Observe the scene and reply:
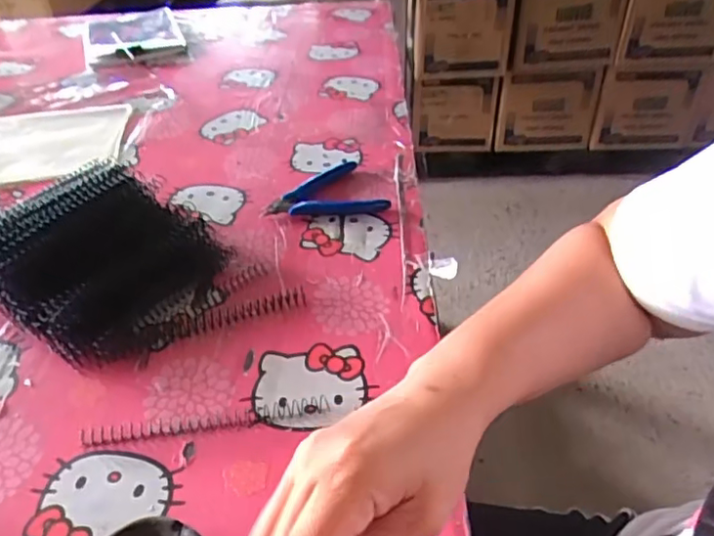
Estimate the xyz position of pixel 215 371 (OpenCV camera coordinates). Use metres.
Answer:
(-0.104, 0.075, 0.417)

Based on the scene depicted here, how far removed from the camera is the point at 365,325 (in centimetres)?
45.3

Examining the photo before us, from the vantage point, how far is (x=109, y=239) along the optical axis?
0.465 meters

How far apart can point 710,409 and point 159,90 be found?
131.2 centimetres

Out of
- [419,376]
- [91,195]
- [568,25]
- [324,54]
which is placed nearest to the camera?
[419,376]

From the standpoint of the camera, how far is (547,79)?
1922 mm

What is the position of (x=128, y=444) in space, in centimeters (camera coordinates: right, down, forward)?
(-14.9, 11.5, 36.7)

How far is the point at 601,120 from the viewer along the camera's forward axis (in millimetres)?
2011

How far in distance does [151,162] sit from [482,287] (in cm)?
117.8

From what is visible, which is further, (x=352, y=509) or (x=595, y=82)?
(x=595, y=82)

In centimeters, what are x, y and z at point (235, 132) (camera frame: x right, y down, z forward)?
(-14.8, -16.4, 69.7)

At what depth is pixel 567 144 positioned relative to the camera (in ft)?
6.788

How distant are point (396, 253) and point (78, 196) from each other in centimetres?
27.8

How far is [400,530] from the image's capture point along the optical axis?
230 millimetres

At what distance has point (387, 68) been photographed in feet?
2.758

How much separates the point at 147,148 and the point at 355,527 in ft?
1.830

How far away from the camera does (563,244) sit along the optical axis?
39.9 centimetres

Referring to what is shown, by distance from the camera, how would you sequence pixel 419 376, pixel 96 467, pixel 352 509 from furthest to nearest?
1. pixel 96 467
2. pixel 419 376
3. pixel 352 509

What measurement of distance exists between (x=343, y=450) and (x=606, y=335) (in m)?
0.202

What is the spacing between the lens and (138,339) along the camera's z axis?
0.436m

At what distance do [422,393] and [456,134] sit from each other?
1908 mm

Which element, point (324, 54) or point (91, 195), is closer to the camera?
point (91, 195)
